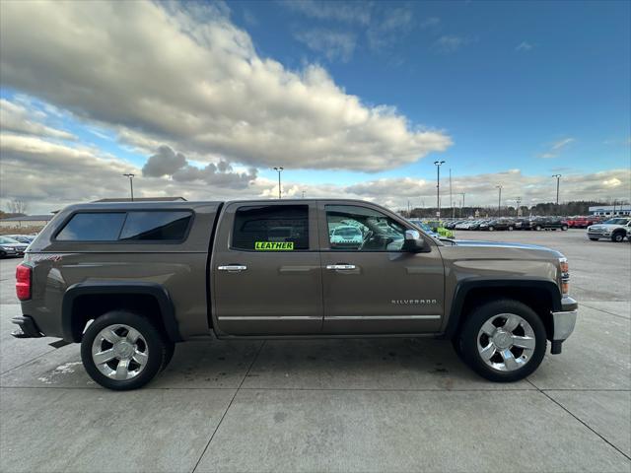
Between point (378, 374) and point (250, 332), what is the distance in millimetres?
1405

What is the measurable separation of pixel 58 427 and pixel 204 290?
153 centimetres

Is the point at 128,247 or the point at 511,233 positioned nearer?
the point at 128,247

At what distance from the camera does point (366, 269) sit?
3109 mm

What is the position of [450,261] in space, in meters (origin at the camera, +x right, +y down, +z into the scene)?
(1.35, 0.25, 3.15)

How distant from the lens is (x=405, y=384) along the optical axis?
3.10 m

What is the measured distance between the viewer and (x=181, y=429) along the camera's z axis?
251cm

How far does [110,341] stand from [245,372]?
4.51 ft

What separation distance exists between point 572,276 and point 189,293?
1001 centimetres

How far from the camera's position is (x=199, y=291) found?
309 centimetres

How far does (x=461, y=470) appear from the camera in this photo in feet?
6.81

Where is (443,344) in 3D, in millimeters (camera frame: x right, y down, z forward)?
(1675, 1416, 4125)

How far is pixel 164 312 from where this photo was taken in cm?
306

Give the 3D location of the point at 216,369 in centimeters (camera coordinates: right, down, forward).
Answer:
(-111, 148, 352)

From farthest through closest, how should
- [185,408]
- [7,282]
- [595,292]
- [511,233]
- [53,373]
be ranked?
[511,233]
[7,282]
[595,292]
[53,373]
[185,408]

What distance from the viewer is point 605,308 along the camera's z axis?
554 centimetres

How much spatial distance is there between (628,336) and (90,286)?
21.6 feet

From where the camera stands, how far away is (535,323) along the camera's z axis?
3109 millimetres

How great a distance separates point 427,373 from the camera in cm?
331

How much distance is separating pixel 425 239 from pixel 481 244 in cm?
64

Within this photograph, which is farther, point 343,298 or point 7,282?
point 7,282

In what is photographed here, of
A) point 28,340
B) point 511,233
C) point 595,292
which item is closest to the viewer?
point 28,340
